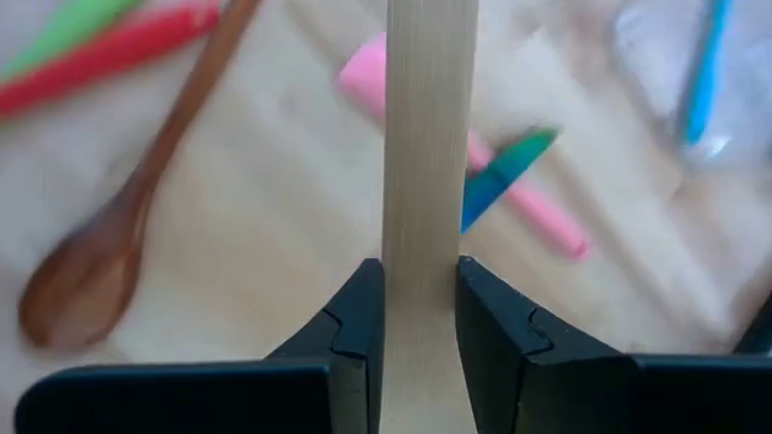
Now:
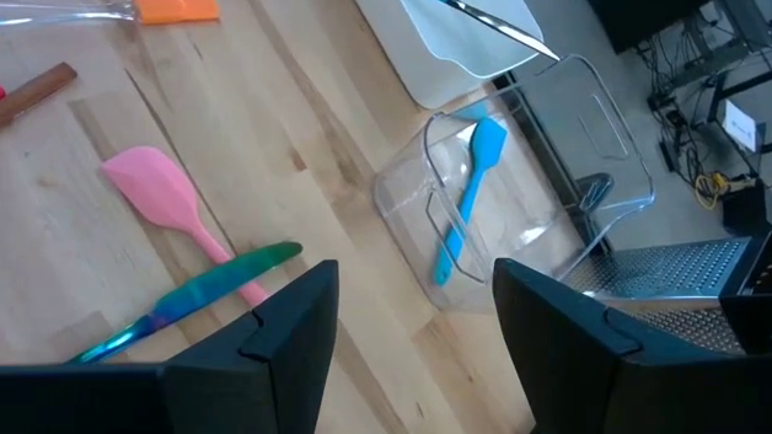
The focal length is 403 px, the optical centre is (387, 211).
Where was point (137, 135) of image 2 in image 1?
[356, 29]
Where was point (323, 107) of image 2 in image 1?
out of view
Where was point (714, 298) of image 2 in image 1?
out of view
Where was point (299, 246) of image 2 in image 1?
[555, 130]
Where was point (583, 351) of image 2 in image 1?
on the gripper
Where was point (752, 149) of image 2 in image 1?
out of view
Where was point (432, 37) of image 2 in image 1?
out of view
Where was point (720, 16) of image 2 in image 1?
out of view
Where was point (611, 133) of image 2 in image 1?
out of view
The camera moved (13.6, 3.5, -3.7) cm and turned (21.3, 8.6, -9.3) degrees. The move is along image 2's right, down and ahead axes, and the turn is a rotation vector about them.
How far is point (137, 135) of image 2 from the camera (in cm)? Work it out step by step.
In image 1: (356, 29)
Lens distortion: small
Without the rotation = (356, 29) rotated by (-21.3, -8.6, 9.3) degrees = (316, 181)
Disparity in x = 316 - 137 = 179 px
Pixels from centre = 316 - 387 = -71 px
Depth = (focal length * move right - pixels from centre * move ahead) / disparity = (403 * 13.6 - (-71) * (-3.7)) / 179 = (5480.8 - 262.7) / 179 = 5218.1 / 179 = 29.2 cm
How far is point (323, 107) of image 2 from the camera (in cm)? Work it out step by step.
In image 1: out of view, so can't triangulate
Estimated depth ≈ 36.6 cm
